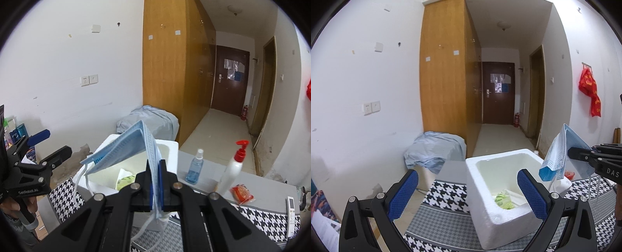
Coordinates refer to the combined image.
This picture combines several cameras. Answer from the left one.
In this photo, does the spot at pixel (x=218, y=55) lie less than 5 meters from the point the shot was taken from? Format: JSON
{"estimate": true}

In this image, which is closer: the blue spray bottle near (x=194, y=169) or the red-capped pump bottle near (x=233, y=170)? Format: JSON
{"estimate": "red-capped pump bottle"}

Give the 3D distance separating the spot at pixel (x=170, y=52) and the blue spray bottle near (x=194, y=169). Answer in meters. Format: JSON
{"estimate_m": 1.275}

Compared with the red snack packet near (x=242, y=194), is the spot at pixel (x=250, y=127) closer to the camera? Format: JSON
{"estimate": false}

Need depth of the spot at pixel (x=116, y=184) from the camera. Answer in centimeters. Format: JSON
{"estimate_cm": 29.4}

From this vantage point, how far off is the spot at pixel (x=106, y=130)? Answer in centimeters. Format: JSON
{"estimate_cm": 126.1}

